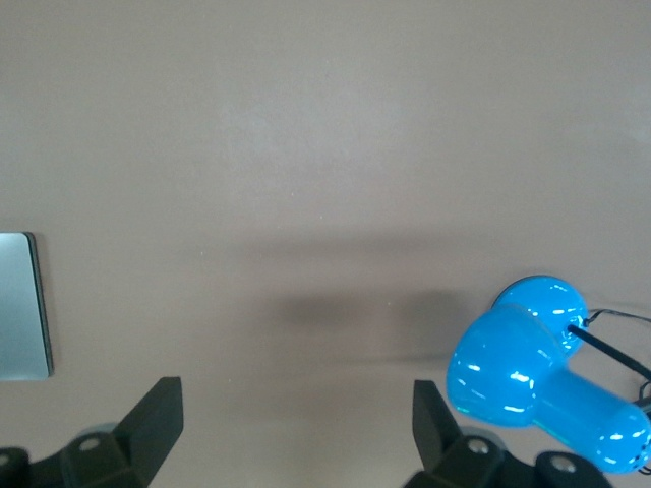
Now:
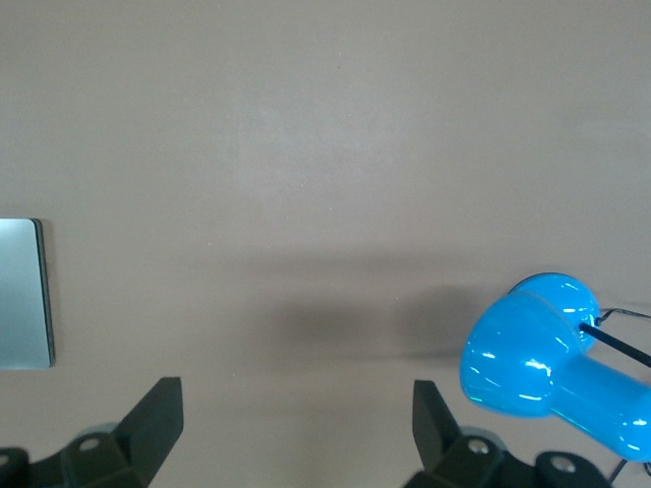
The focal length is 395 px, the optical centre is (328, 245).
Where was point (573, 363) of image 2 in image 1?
[555, 377]
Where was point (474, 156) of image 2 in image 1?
[463, 161]
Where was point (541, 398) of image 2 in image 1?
[524, 409]
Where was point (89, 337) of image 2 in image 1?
[86, 346]
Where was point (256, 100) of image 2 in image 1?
[245, 109]
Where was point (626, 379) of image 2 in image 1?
[604, 393]
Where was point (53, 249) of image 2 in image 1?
[47, 261]
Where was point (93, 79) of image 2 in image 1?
[80, 92]
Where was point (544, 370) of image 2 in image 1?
[527, 383]
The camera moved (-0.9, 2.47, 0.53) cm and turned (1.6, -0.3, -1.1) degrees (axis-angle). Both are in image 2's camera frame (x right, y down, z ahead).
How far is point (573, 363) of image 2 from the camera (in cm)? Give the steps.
Same point in image 1: (555, 377)
Lens distortion: small
Corrected for the turn = (555, 377) rotated by (-1.6, 0.3, 1.1) degrees = (557, 394)
Parallax in y = 394 − 363 = 31 px
Pixels from centre = 394 − 245 = 149 px
Depth = (focal length × move down − pixels from centre × move ahead) / parallax = (395 × 2.47 − 149 × 0.53) / 31 = (975.65 − 78.97) / 31 = 896.68 / 31 = 28.9 cm
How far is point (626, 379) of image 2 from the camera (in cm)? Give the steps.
Same point in image 1: (604, 393)
Lens distortion: small
Corrected for the turn = (604, 393) rotated by (-1.6, 0.3, 1.1) degrees = (607, 412)
Parallax in y = 412 − 379 = 33 px
Pixels from centre = 412 − 245 = 167 px
Depth = (focal length × move down − pixels from centre × move ahead) / parallax = (395 × 2.47 − 167 × 0.53) / 33 = (975.65 − 88.51) / 33 = 887.14 / 33 = 26.9 cm
